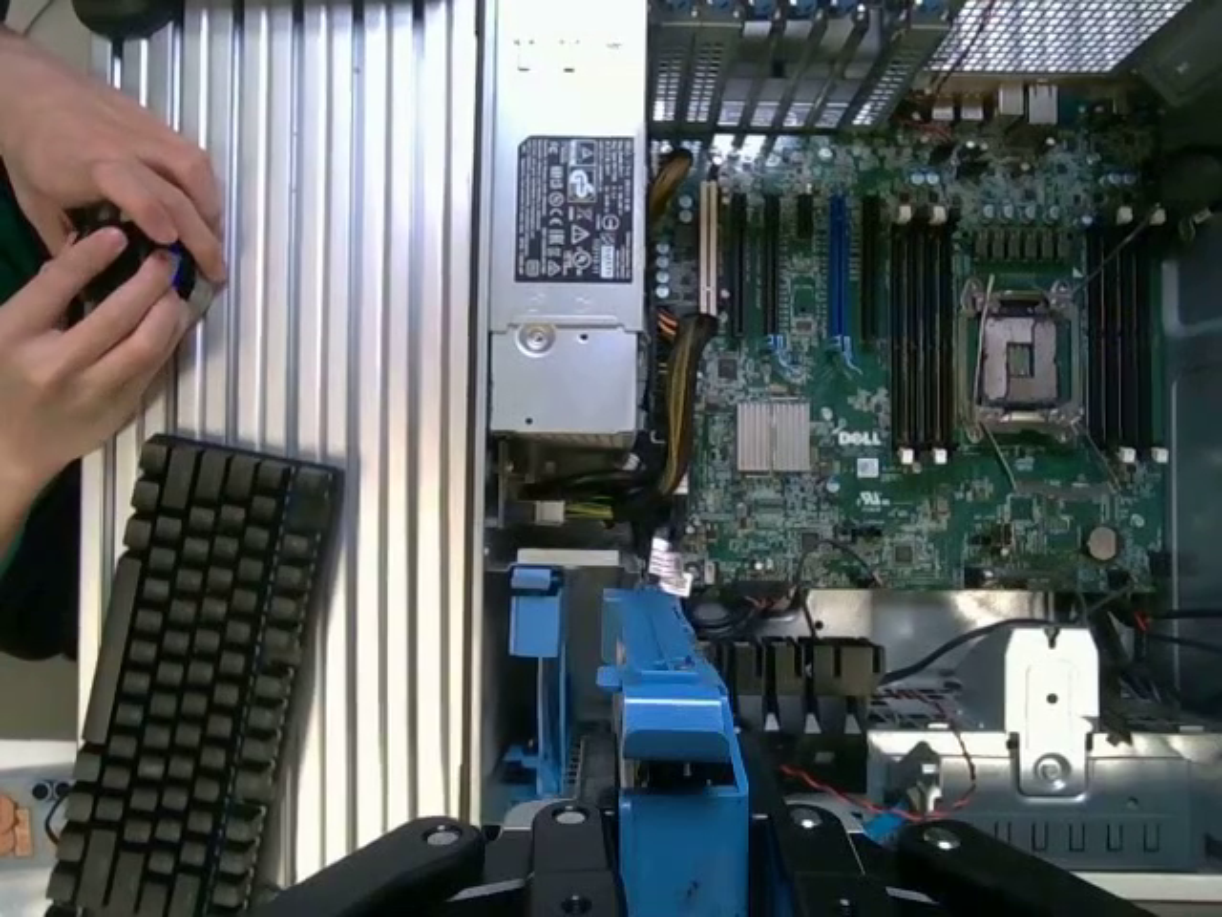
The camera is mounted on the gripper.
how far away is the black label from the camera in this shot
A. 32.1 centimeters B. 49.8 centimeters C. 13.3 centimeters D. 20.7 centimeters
A.
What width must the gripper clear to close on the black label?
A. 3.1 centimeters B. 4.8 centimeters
B.
